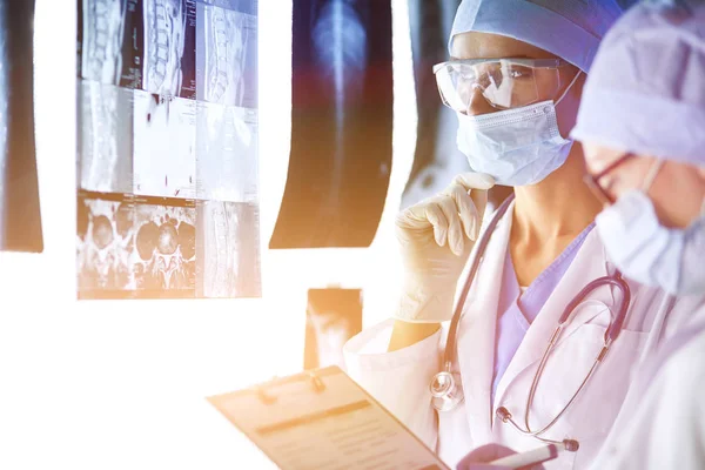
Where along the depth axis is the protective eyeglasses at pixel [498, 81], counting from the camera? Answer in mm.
Around 1247 mm
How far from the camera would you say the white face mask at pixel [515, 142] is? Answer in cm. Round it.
Around 125 cm
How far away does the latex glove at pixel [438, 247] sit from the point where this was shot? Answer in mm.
Around 1347 mm
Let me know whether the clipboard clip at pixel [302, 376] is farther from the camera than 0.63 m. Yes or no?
Yes
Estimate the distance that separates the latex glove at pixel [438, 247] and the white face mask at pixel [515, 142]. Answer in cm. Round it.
Around 18 cm
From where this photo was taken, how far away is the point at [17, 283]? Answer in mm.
Around 1142 mm
